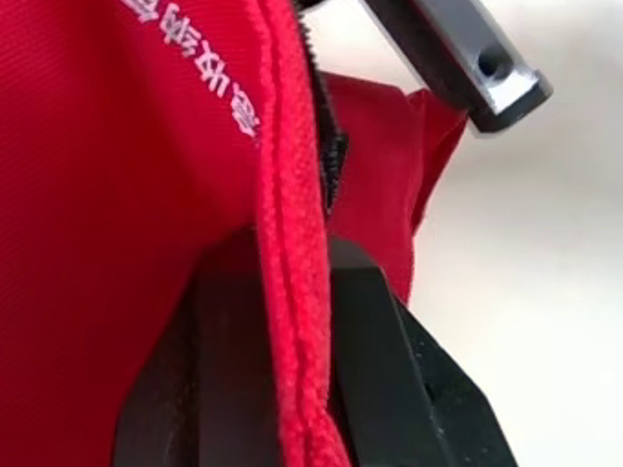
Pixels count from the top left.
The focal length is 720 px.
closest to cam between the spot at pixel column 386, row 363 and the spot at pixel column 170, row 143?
spot at pixel column 386, row 363
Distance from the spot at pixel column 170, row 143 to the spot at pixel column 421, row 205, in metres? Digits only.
0.103
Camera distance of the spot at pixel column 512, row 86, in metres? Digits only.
0.142
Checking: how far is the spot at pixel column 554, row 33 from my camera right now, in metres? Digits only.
0.268
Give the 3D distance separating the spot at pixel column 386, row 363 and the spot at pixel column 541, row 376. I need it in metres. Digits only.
0.155
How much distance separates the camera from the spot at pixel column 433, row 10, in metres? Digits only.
0.137
